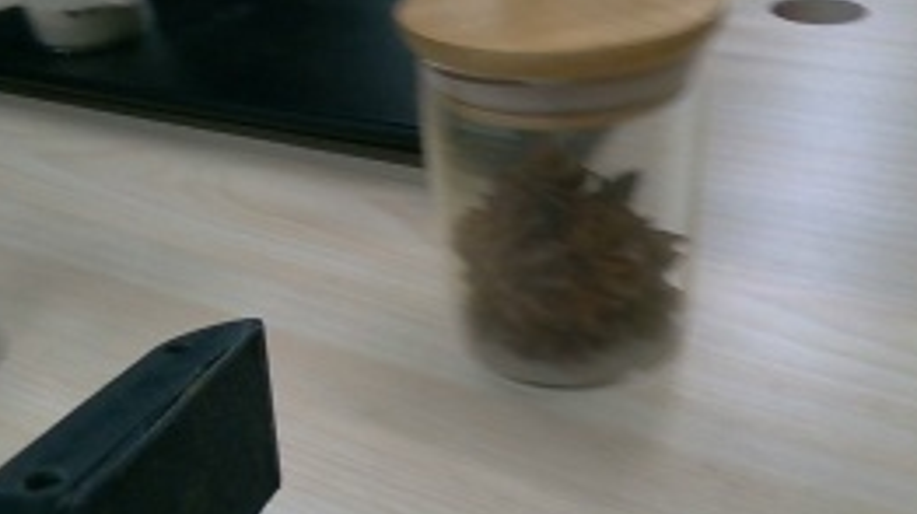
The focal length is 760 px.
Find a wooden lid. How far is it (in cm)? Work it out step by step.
Location: (537, 19)
Edges: (397, 19), (719, 19)
Span in the image = 719 - 397 = 322 px
Actual span ≈ 6.4 cm
Depth = focal length * actual span / span in the image = 760 * 6.4 / 322 = 15.1 cm
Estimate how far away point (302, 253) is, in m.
0.243
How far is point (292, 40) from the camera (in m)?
0.378
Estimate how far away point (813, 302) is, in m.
0.209
